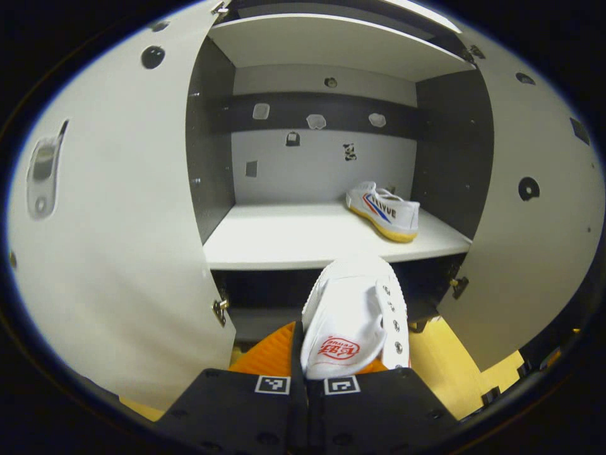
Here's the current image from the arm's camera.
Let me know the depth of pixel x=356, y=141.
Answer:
~0.452 meters
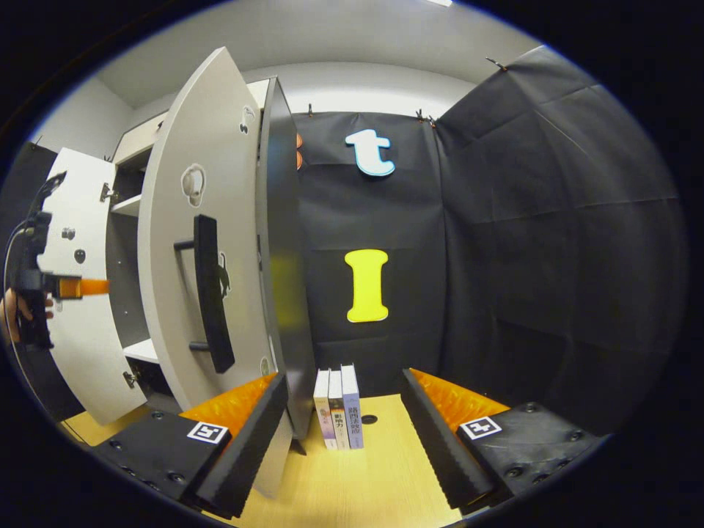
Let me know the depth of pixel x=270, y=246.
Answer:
~0.377 meters
